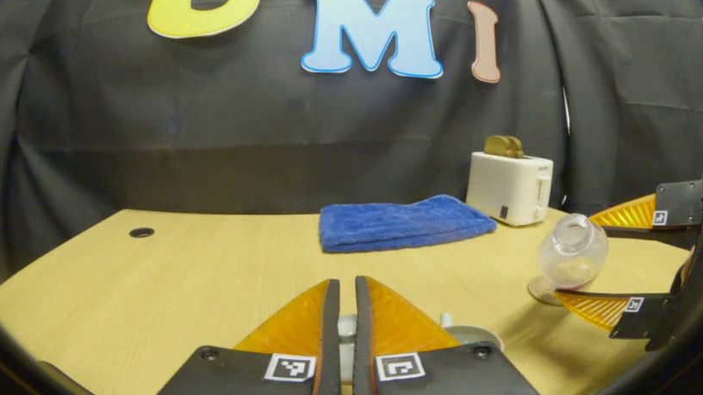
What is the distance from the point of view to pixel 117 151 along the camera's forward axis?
489mm

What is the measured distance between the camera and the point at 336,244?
0.476 metres

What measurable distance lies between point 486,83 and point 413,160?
1.243ft

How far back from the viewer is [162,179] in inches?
21.79

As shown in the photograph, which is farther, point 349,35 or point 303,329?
point 349,35

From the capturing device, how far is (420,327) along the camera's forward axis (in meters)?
0.095

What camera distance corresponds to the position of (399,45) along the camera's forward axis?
1.970 ft

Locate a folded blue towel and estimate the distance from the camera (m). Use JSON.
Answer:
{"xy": [400, 223], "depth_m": 0.540}

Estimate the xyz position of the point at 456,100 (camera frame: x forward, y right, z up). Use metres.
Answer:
(0.686, 0.302, 0.302)

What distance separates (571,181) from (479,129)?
0.481 m

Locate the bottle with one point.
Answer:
[570, 252]

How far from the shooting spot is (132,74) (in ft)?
1.424

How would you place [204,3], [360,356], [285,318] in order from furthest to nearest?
[204,3], [285,318], [360,356]

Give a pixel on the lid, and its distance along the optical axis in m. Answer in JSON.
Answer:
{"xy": [476, 335], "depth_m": 0.192}

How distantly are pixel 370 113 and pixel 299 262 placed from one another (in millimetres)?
430

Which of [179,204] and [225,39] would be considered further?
[179,204]

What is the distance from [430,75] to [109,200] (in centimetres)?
96.3

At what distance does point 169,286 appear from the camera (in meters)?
0.304

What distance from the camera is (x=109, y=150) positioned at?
47.9 cm

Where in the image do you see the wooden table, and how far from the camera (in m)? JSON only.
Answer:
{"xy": [182, 290], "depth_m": 0.305}

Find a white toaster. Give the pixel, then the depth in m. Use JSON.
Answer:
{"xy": [509, 187], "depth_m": 0.568}

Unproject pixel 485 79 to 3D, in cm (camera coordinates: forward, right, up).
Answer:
(70.1, 42.5, 39.7)

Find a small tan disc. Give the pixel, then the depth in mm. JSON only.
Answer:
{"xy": [539, 290], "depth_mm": 308}
